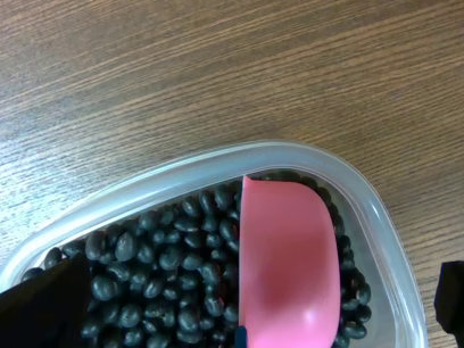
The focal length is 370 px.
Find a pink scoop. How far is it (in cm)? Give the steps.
Position in the image: (289, 256)
Opposite edges: (240, 262), (337, 262)
Span in the image = 337 - 240 = 97 px
Real span ≈ 3.5 cm
Depth = focal length * real span / span in the image = 370 * 3.5 / 97 = 13.4 cm
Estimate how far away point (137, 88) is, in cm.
21.3
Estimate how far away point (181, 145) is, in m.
0.211
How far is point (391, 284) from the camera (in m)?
0.133
